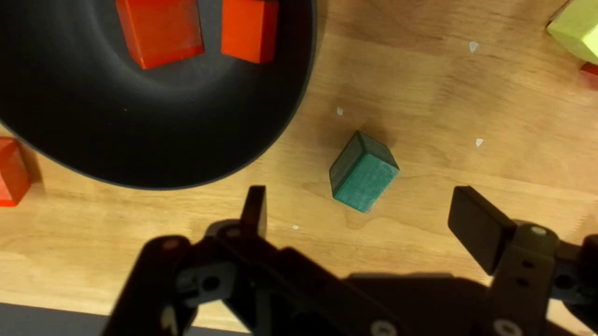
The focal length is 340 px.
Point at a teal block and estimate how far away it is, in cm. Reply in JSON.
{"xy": [366, 182], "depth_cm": 22.2}
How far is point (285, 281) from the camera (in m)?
0.084
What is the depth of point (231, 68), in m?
0.220
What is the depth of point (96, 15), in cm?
20.5
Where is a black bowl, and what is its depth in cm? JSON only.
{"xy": [131, 147], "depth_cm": 20.9}
